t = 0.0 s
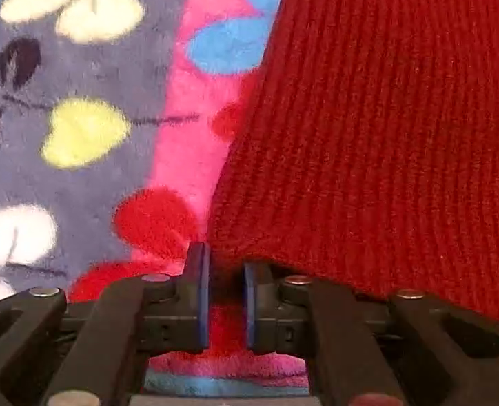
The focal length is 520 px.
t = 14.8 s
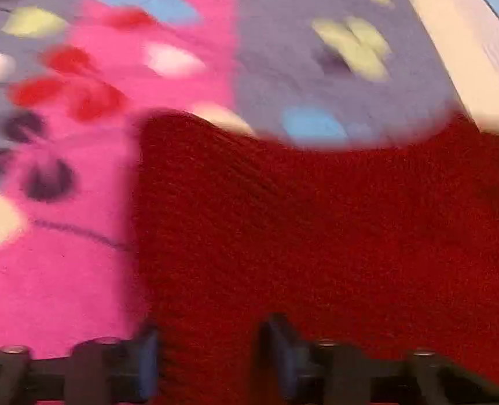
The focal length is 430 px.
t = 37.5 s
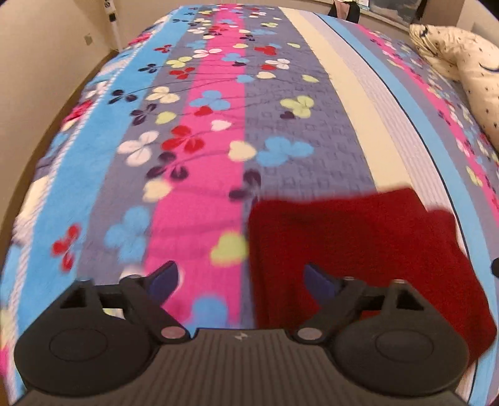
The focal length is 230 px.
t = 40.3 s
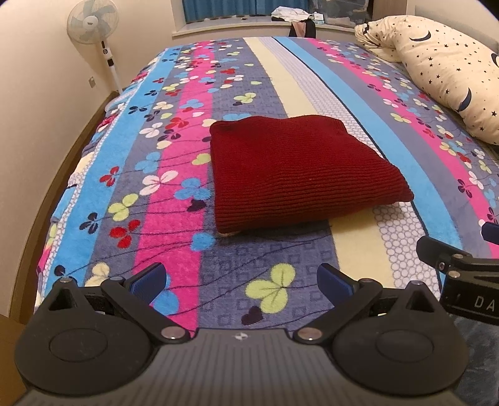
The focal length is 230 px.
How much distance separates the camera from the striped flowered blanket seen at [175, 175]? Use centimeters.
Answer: Somewhere near 46.5cm.
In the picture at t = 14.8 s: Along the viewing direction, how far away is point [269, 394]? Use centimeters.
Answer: Maybe 14.2cm.
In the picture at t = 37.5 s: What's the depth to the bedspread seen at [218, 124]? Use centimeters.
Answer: The camera is 36.8cm from the bedspread seen at [218, 124].
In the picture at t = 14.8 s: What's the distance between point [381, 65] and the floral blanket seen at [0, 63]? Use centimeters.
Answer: Estimated: 28.0cm.
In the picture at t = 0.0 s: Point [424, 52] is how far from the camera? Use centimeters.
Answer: I'd estimate 19.0cm.
